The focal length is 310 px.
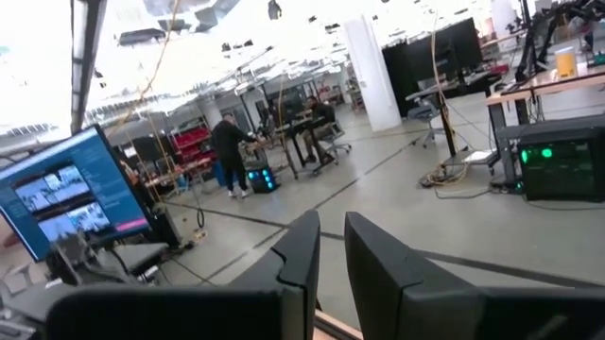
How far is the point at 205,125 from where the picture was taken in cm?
566.8

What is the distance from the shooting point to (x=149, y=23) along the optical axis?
345.8 centimetres

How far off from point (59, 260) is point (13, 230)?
1112mm

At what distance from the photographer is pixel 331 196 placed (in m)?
4.209

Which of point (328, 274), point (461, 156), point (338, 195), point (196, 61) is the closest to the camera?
point (328, 274)

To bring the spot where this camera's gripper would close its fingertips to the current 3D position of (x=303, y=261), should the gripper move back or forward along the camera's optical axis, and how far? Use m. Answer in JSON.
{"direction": "back", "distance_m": 0.041}

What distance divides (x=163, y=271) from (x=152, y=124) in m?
2.625

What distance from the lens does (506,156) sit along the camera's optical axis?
2.742 metres

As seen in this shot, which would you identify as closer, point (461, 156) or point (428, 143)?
point (461, 156)

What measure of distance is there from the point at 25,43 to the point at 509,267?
445.6 cm

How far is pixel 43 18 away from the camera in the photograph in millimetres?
2749

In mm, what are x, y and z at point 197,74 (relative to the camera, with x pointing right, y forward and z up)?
(-1840, 5286, 1682)

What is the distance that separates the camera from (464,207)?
276.8 cm

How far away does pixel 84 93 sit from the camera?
3454 millimetres

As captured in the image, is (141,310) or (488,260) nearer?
(141,310)

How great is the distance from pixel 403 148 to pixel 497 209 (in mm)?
2698

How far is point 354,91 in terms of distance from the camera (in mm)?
6326

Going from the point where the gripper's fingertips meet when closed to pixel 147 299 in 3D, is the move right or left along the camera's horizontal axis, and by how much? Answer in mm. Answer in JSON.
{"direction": "left", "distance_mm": 28}

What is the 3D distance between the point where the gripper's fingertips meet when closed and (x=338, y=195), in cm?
405.2

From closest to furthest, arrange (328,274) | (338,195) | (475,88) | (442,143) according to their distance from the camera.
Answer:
1. (328,274)
2. (475,88)
3. (338,195)
4. (442,143)

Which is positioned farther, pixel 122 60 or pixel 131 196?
pixel 122 60

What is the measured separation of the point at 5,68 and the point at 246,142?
125.49 inches

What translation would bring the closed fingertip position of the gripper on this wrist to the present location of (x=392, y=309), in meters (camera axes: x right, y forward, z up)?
(0.008, -0.046, -0.010)

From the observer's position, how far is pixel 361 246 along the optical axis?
82 millimetres

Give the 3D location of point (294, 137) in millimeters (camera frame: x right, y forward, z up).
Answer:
(-160, 5720, 626)

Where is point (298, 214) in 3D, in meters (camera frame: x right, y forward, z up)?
(-0.062, 3.980, -0.572)

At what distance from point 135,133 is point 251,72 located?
2.311 m
